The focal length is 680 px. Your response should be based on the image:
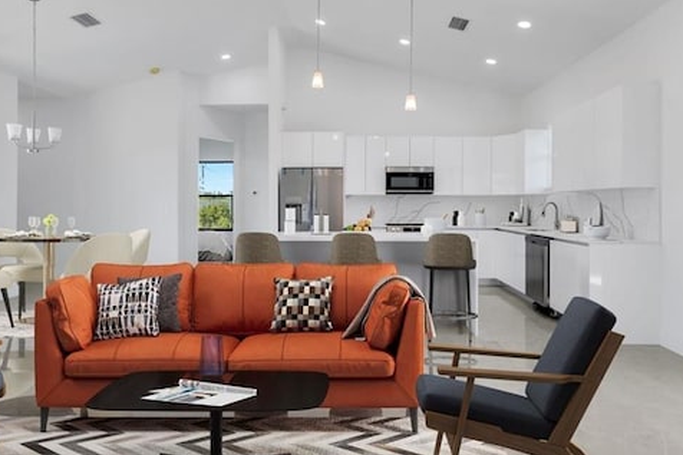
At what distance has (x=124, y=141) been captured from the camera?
9.97 metres

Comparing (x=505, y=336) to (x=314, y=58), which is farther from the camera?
(x=314, y=58)

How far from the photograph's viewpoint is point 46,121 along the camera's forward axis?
10.3m

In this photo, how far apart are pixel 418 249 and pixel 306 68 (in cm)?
428

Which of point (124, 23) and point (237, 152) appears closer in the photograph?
point (124, 23)

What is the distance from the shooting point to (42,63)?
27.0 ft

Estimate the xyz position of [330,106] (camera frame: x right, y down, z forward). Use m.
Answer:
(-0.16, -1.82, 10.15)

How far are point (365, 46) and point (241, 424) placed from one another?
664 centimetres

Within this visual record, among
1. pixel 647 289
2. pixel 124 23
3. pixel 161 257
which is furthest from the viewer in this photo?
pixel 161 257

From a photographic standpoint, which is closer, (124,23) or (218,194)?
(124,23)

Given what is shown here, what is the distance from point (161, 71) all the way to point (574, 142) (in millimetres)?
5936

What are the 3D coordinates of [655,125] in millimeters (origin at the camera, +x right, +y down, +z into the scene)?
(2707, -880, 5787)

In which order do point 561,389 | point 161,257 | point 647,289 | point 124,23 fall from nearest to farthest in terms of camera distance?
point 561,389
point 647,289
point 124,23
point 161,257

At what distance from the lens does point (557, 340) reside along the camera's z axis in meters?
3.10

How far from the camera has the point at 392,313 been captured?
370cm

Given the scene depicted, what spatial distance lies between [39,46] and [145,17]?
1237 millimetres

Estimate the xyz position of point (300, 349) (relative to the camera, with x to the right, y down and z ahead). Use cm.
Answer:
(-22, 66, 373)

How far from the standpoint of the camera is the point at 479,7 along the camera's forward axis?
6587 mm

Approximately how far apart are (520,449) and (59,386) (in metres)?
2.36

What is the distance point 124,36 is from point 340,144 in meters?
3.14

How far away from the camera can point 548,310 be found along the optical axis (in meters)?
7.41

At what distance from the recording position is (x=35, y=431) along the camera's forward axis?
361cm

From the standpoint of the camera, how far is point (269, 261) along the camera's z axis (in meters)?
6.14
